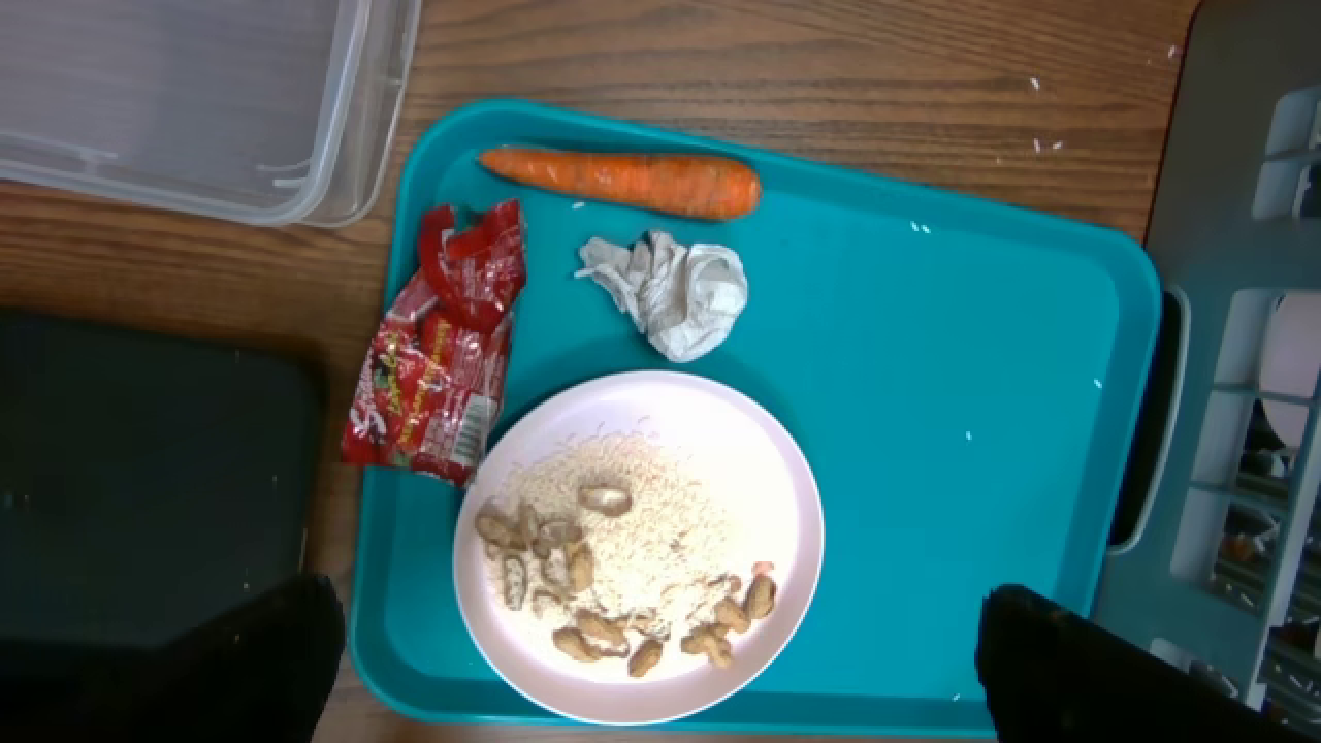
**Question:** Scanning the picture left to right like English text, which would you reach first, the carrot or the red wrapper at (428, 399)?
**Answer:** the red wrapper

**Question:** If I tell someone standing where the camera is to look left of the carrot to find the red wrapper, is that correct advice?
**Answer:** yes

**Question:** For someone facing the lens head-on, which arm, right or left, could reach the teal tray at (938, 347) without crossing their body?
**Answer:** left

